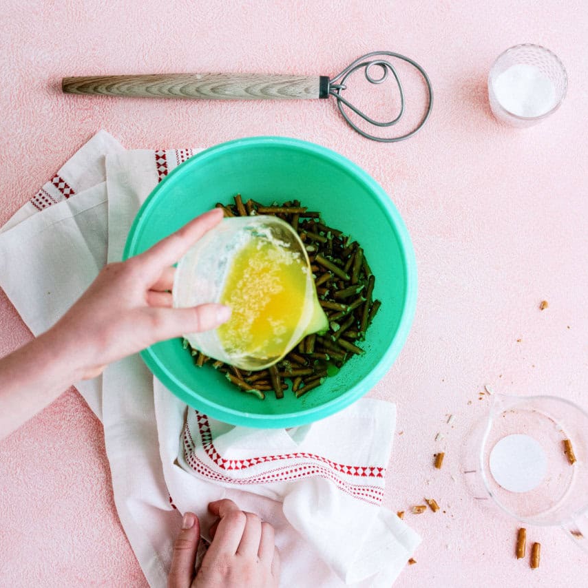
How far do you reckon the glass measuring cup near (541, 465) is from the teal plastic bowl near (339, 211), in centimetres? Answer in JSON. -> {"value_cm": 29.4}
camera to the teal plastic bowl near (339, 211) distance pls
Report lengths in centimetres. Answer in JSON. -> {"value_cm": 64.2}
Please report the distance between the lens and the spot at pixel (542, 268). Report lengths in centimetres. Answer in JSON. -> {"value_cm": 70.3}
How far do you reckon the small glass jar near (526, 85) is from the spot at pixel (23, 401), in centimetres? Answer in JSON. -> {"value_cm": 50.6}
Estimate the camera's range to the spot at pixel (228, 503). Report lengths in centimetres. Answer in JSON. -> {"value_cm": 64.7}
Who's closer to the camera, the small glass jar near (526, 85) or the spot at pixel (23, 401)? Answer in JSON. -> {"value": "spot at pixel (23, 401)"}
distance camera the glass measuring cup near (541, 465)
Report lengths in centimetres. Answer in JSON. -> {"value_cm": 69.6}
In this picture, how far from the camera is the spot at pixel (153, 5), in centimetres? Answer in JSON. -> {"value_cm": 69.7}
